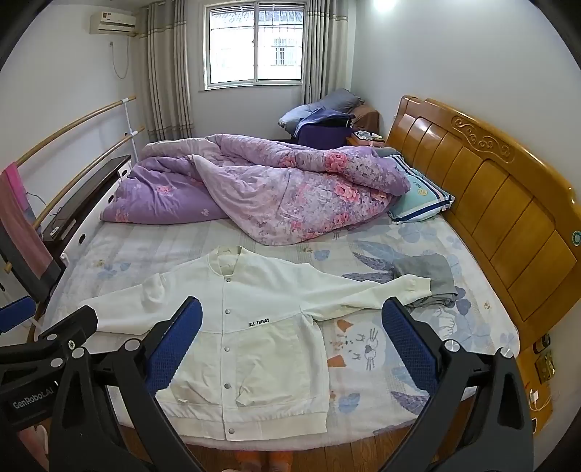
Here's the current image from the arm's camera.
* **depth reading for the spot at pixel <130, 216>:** 0.939 m
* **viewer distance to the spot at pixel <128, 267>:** 0.764 m
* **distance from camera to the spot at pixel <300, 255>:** 0.876 m
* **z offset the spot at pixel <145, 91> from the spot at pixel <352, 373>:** 1.645 m
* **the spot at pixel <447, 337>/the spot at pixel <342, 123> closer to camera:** The spot at pixel <447, 337>
